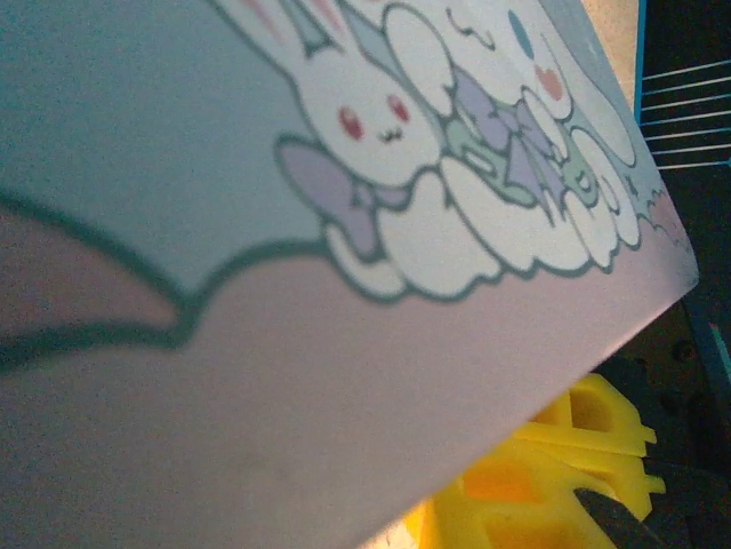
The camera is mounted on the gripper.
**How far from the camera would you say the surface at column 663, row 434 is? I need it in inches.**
4.3 inches.

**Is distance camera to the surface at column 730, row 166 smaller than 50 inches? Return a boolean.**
True

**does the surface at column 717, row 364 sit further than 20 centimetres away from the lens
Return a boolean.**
False

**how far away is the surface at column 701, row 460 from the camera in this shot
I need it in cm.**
10.7 centimetres.

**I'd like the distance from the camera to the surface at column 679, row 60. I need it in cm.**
52.5 centimetres.

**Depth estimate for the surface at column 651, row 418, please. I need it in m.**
0.110 metres.

